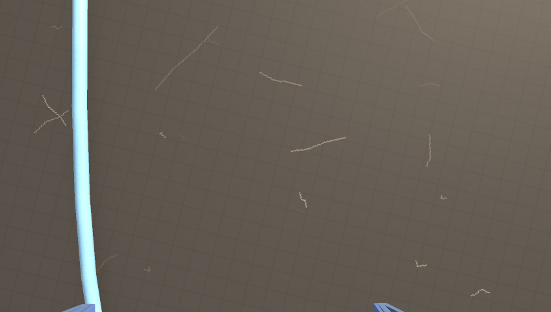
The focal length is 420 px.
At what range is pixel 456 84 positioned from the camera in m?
0.191

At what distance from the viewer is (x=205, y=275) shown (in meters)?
0.189

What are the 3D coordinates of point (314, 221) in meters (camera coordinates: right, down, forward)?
(0.017, 0.030, 0.189)

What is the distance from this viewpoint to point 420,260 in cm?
19.0

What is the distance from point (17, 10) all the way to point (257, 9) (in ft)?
0.349

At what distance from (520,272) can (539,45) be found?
0.337ft

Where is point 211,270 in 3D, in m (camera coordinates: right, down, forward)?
(-0.029, 0.051, 0.189)

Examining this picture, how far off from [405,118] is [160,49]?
114 mm

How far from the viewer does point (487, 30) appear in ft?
0.628

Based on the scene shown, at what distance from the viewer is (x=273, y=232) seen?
0.189 m

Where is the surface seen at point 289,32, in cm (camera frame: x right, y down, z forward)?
(0.6, -5.5, 19.0)

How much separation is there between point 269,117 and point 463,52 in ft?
0.303

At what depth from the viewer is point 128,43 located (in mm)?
189

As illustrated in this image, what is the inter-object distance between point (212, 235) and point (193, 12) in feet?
0.329

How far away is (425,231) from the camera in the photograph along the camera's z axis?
0.190 metres

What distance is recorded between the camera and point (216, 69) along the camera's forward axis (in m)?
0.189

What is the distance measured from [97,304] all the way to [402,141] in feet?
0.498

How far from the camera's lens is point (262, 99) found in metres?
0.189
